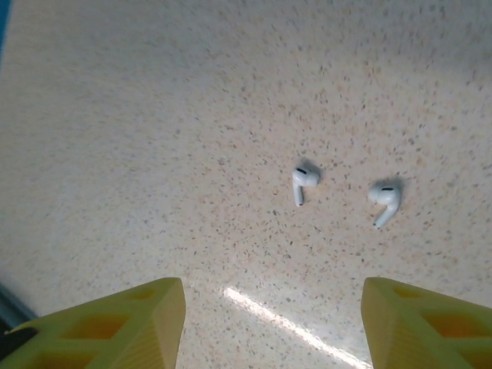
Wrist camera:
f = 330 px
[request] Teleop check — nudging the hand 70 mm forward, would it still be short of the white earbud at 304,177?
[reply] Yes.
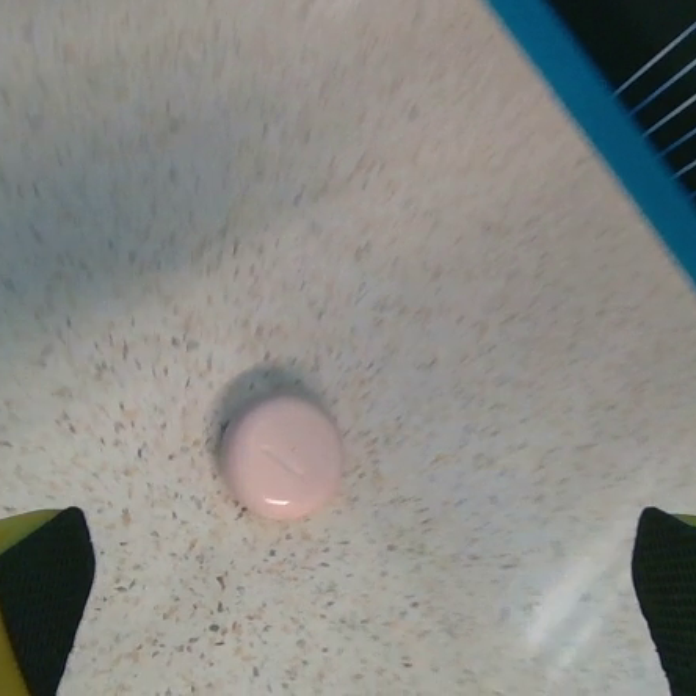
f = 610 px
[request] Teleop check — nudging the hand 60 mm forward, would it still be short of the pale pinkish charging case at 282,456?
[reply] Yes.
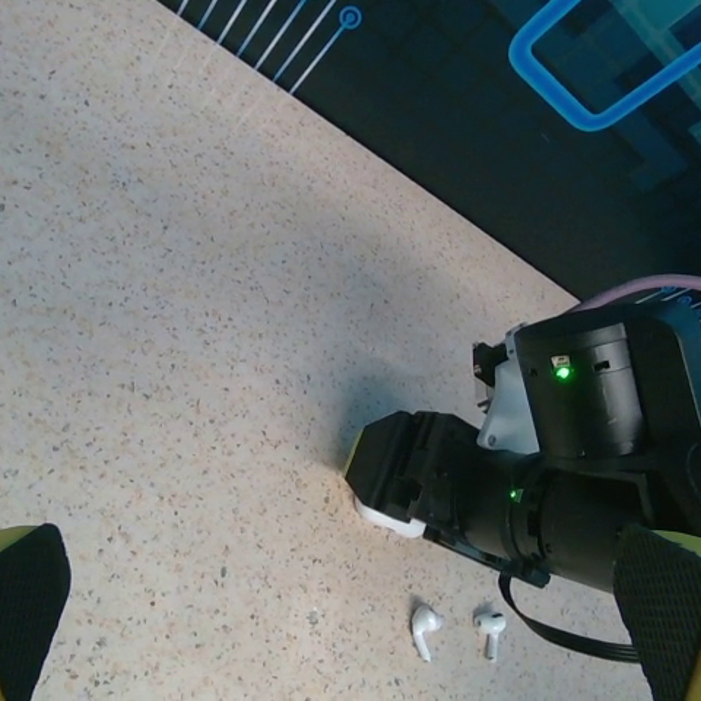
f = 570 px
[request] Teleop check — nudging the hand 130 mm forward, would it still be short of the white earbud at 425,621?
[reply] Yes.
